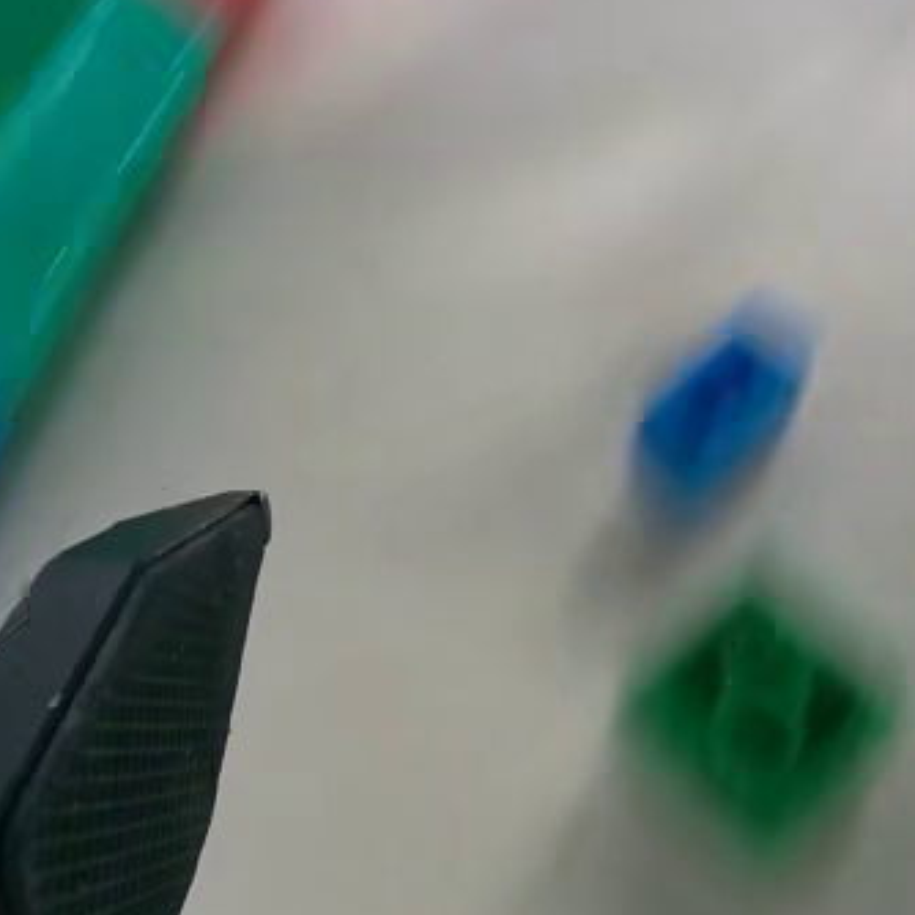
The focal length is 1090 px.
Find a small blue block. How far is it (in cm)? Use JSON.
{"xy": [716, 417], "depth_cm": 20.2}
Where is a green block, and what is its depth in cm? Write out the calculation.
Position in the image: (771, 724)
Edge pixels: (685, 641), (851, 792)
Size in pixels = sqrt((851 - 685)^2 + (792 - 641)^2) = 224 px
Physical size ≈ 3.4 cm
Depth = focal length * physical size / size in pixels = 1090 * 3.4 / 224 = 16.5 cm
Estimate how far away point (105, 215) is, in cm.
22.6
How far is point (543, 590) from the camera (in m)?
0.199
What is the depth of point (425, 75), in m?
0.301
